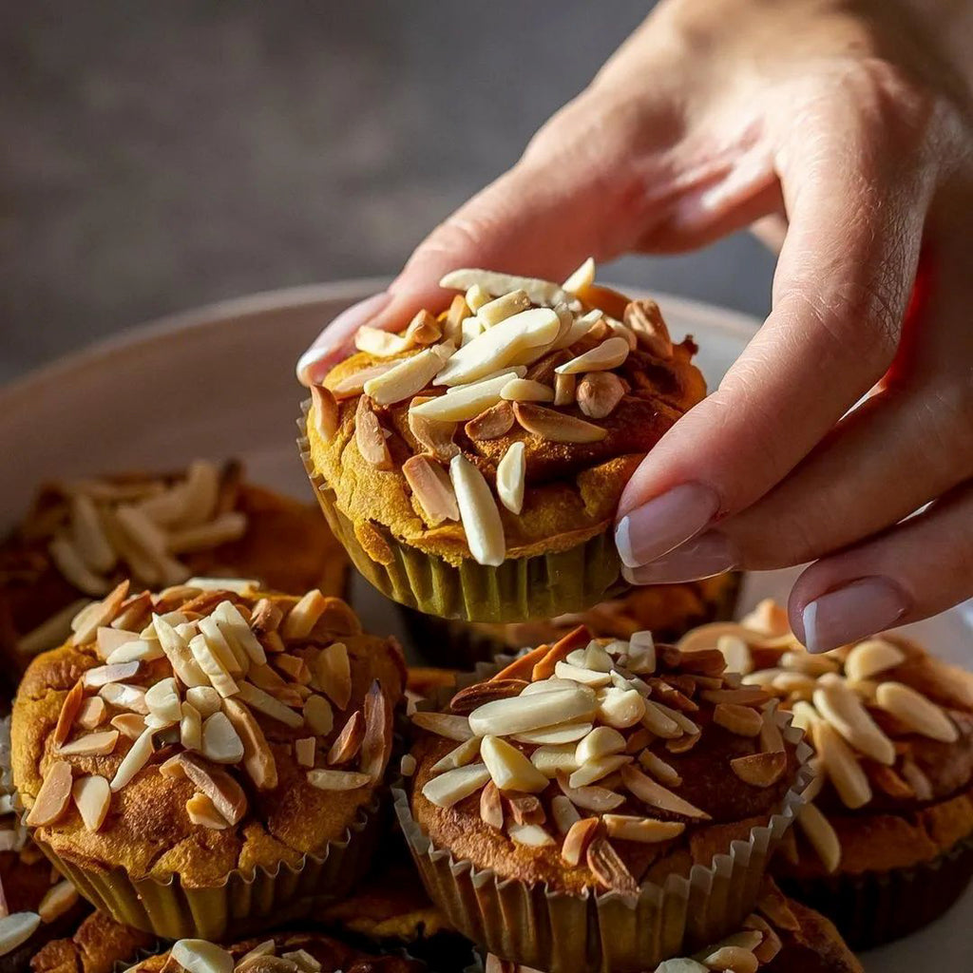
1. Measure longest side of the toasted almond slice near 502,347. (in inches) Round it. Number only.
1
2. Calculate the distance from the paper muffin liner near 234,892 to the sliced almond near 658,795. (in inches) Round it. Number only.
3
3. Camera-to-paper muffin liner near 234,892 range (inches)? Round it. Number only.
13
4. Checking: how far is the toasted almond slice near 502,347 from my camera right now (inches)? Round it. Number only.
13
